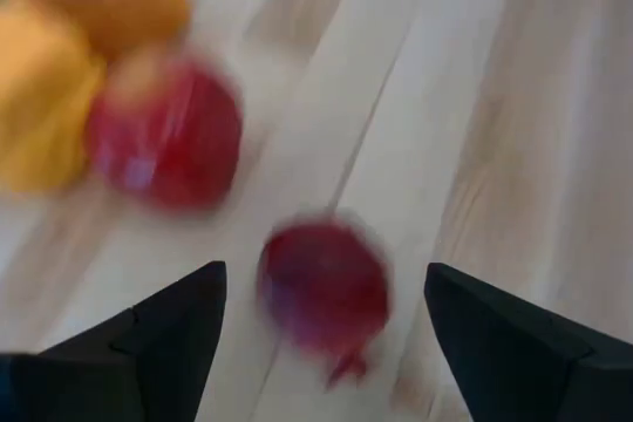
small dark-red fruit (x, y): (324, 291)
